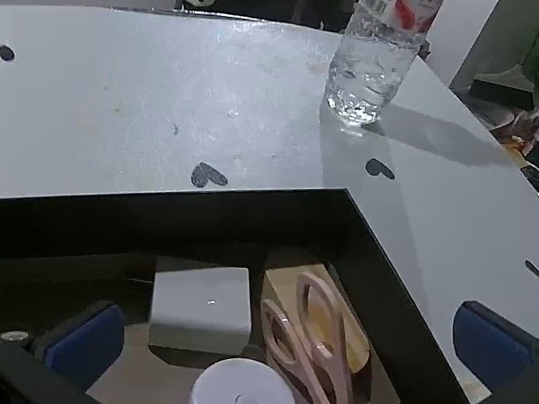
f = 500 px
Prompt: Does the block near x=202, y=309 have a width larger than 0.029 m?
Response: Yes

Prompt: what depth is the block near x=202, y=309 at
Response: 240 mm

